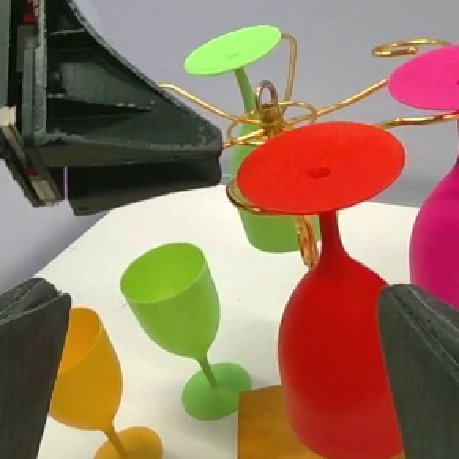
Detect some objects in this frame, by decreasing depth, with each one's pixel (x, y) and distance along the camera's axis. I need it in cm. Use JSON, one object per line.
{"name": "green plastic goblet", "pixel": [169, 289], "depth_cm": 60.0}
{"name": "green plastic goblet", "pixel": [231, 52], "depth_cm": 45.2}

